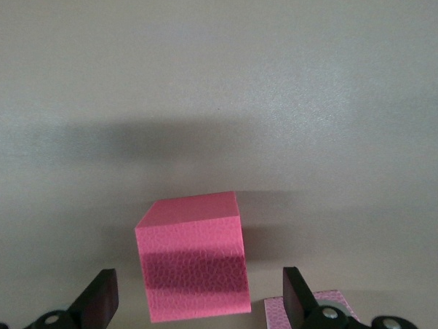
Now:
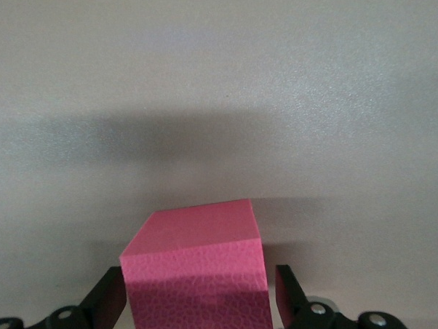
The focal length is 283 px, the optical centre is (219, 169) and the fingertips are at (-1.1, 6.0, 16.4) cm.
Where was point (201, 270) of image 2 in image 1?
[195, 239]
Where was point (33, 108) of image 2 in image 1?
[61, 113]
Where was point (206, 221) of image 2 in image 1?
[199, 206]
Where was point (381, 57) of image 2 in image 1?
[338, 81]
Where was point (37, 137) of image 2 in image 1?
[63, 137]
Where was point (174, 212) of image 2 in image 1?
[174, 201]
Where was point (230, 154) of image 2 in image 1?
[219, 155]
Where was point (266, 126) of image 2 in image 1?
[248, 133]
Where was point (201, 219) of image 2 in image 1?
[196, 205]
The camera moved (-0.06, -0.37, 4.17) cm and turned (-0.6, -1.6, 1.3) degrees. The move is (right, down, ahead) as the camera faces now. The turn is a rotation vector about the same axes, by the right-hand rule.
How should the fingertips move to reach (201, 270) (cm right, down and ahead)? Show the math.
Match in image 1: (195, 239)
Lens distortion: small
Without the rotation = (195, 239) rotated by (0.6, 1.6, -1.3) degrees = (205, 236)
Disparity in y = 236 - 270 = -34 px
Pixels from centre = 236 - 169 = 67 px
Depth = (focal length * move down - pixels from centre * move ahead) / disparity = (283 * (-0.37) - 67 * 4.17) / (-34) = (-104.71 - 279.39) / (-34) = -384.1 / (-34) = 11.3 cm
Right of the camera = (x - centre x) * depth / focal length = (201 - 219) * 11.3 / 283 = -0.7 cm
Down from the camera = (y - centre y) * depth / focal length = (270 - 169) * 11.3 / 283 = 4.0 cm
Offset = (right, down, depth) - fingertips = (-0.7, 4.0, 11.3) - (-1.1, 6.0, 16.4) = (0.4, -2.0, -5.1) cm
Between the fingers? no
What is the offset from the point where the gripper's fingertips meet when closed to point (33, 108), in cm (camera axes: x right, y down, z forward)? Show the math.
Match in image 1: (61, 113)
Lens distortion: small
Without the rotation = (61, 113) rotated by (0.6, 1.6, -1.3) degrees = (70, 114)
Disparity in x = 70 - 33 = 37 px
Pixels from centre = 70 - 219 = -149 px
Depth = (focal length * move right - pixels from centre * move ahead) / disparity = (283 * (-0.06) - (-149) * 4.17) / 37 = (-16.98 - (-621.33)) / 37 = 604.35 / 37 = 16.3 cm
Right of the camera = (x - centre x) * depth / focal length = (33 - 219) * 16.3 / 283 = -10.7 cm
Down from the camera = (y - centre y) * depth / focal length = (108 - 169) * 16.3 / 283 = -3.5 cm
Offset = (right, down, depth) - fingertips = (-10.7, -3.5, 16.3) - (-1.1, 6.0, 16.4) = (-9.6, -9.5, -0.1) cm
Between the fingers? no
